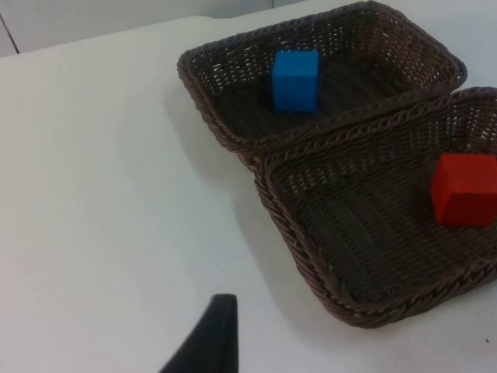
Question: Give me the width of the blue cube located at (296, 67), please.
Answer: About 50 millimetres

Question: Measure the red cube located at (464, 179) to the blue cube located at (296, 67), straight line.
Answer: About 217 millimetres

